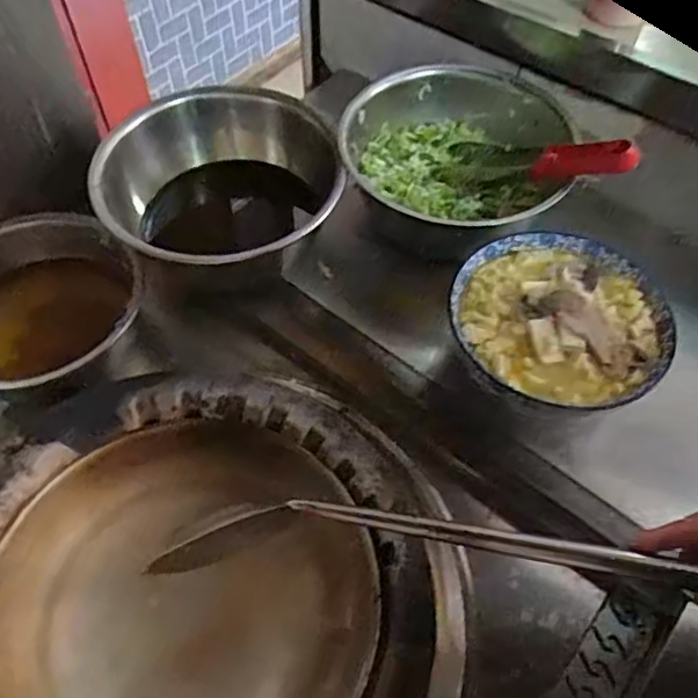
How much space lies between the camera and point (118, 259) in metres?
0.734

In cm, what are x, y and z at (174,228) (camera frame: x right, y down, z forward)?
(-22.2, -15.3, 83.4)

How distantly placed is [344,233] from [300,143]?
0.147 metres

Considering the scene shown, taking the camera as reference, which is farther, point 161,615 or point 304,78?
point 304,78

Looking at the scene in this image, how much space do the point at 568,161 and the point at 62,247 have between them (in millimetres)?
546

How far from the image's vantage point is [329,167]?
0.776 metres

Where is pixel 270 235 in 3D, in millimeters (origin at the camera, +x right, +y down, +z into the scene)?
(-102, -147, 850)

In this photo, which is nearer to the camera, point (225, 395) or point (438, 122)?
point (225, 395)

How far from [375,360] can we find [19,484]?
1.125 ft

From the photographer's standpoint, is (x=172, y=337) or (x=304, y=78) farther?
(x=304, y=78)

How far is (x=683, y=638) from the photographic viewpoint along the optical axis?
0.538 m

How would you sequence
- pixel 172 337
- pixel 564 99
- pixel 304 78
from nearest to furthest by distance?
pixel 564 99, pixel 172 337, pixel 304 78

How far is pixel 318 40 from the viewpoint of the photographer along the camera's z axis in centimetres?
96.9

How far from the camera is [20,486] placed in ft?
1.811

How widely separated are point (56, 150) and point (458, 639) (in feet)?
2.284

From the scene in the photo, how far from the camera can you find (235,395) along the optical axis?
0.600m

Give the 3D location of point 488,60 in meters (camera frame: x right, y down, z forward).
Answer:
(0.163, -0.336, 0.764)

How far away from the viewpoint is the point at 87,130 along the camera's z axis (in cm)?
74.8

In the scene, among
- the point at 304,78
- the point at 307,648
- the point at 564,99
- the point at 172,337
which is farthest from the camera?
the point at 304,78

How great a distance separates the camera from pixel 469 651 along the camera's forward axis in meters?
0.571

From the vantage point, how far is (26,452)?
56.2cm

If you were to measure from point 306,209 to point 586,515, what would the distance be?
476 mm

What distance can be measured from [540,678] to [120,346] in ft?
1.803
